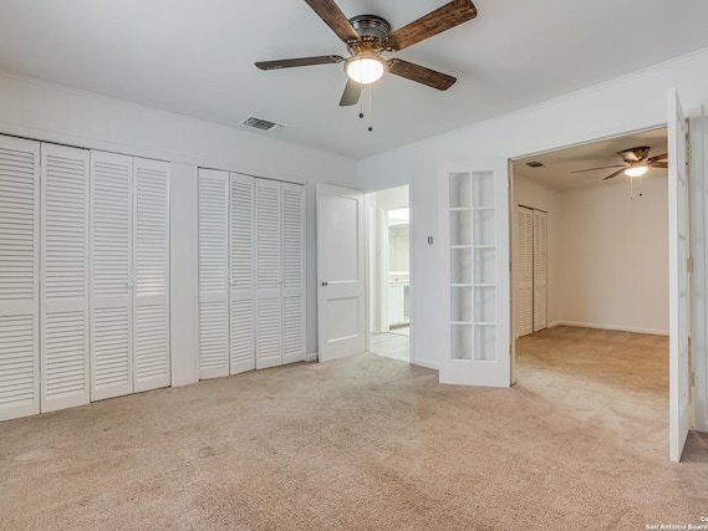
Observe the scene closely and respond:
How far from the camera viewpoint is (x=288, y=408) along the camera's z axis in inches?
124

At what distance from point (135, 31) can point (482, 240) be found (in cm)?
314

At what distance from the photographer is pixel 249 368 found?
420 centimetres

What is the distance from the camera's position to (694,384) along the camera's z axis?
269cm

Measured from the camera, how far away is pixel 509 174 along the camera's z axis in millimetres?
3679

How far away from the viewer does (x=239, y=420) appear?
9.49ft

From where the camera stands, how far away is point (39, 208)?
3.04 meters

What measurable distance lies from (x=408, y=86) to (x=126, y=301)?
9.81ft

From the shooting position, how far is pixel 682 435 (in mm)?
2354

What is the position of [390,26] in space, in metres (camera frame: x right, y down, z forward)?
(0.21, -1.41, 2.33)

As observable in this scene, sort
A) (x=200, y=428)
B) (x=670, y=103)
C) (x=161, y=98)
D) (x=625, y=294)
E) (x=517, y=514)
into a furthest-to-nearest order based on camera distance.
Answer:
(x=625, y=294), (x=161, y=98), (x=200, y=428), (x=670, y=103), (x=517, y=514)

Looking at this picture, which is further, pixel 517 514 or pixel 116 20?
pixel 116 20

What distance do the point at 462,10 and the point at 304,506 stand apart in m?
2.42

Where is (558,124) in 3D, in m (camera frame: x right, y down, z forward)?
(1.74, -1.20, 3.36)

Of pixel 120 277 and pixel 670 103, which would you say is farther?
pixel 120 277

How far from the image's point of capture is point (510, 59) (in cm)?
273

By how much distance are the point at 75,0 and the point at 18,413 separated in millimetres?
2854

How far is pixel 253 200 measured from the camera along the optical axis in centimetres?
424

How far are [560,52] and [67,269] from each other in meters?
4.00

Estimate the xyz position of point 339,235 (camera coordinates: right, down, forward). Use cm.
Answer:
(-18, -37, 483)

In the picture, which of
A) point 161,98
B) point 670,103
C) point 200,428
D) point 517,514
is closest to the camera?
point 517,514

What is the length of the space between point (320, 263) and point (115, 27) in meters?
2.85

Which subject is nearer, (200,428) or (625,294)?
(200,428)
